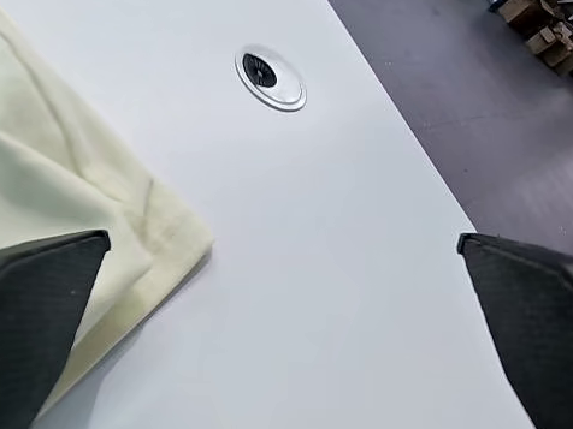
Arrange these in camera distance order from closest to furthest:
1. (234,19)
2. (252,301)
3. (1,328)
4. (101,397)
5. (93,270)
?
(1,328) → (93,270) → (101,397) → (252,301) → (234,19)

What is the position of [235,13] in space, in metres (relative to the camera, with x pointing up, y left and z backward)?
(0.167, 0.043, -0.306)

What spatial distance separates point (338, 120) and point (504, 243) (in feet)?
0.830

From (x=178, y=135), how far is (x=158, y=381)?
5.22 inches

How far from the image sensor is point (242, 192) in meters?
0.221

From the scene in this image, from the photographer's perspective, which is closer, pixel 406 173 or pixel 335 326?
pixel 335 326

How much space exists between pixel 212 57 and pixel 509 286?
0.821 feet

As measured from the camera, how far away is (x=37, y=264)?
0.071m

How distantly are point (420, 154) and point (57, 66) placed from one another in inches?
12.39

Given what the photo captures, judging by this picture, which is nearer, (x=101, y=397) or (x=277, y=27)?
(x=101, y=397)

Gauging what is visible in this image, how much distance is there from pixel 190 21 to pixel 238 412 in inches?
10.26

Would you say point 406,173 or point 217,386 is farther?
point 406,173

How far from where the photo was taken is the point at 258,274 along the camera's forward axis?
0.200 m

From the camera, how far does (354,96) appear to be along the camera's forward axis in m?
0.352

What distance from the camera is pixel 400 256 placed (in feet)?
0.906

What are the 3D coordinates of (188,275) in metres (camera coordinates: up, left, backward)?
(-0.030, 0.047, -0.176)

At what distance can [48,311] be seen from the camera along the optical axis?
7.5 centimetres

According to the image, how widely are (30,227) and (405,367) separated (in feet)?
0.701

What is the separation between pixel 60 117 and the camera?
17.2 centimetres

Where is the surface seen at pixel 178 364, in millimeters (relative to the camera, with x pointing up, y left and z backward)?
(-64, 46, -156)

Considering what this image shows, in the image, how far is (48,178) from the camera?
15.8 centimetres

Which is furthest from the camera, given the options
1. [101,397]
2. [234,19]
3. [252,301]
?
[234,19]

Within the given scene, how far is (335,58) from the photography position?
0.367 meters
